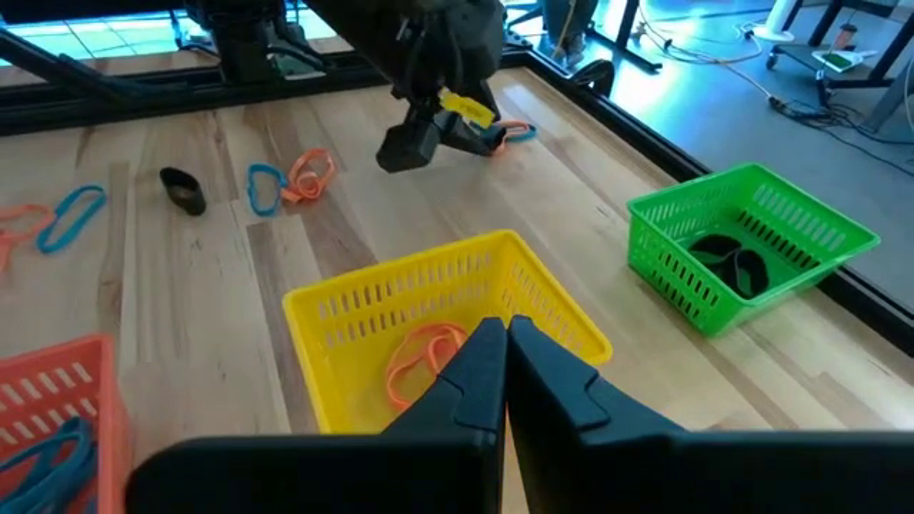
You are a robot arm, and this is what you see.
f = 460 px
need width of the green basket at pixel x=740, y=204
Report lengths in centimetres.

15.1

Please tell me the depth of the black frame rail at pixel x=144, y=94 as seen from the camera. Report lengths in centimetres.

48.4

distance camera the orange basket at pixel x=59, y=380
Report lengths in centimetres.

23.6

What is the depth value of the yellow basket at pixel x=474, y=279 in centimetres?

32.0

